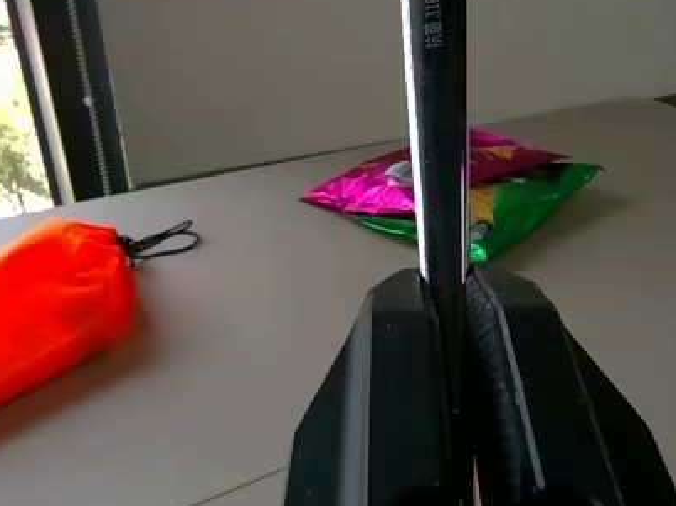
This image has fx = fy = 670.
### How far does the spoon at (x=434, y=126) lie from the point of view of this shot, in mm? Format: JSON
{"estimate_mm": 93}

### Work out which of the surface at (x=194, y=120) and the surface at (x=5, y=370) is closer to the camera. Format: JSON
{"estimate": "surface at (x=5, y=370)"}

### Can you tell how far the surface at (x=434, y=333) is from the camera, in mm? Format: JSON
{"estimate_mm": 73}

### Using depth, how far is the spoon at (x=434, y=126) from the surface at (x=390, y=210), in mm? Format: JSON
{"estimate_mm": 457}

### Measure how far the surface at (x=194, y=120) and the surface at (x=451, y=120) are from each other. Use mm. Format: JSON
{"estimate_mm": 784}

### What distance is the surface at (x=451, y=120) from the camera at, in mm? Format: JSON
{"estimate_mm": 93}

